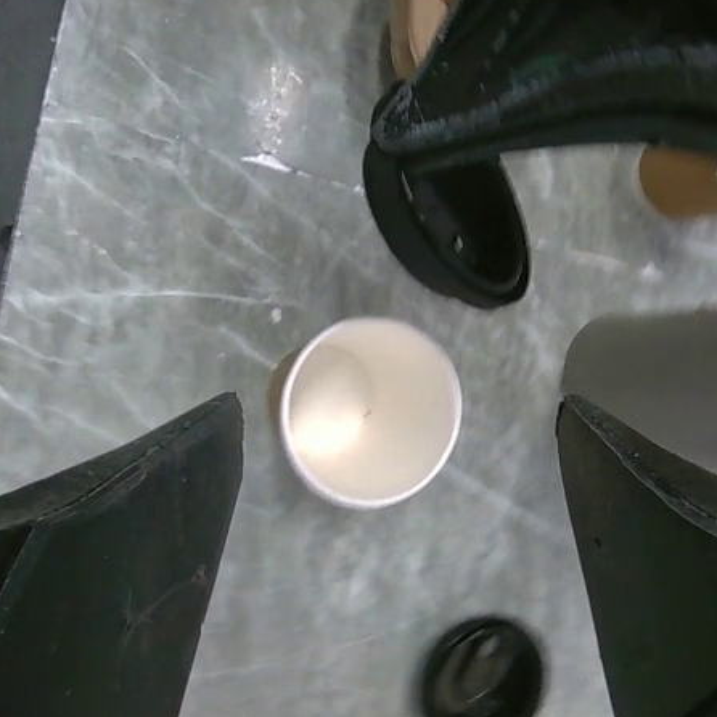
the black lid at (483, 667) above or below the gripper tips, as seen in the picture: below
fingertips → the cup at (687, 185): 37.3 centimeters
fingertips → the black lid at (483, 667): 33.6 centimeters
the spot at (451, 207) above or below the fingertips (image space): above
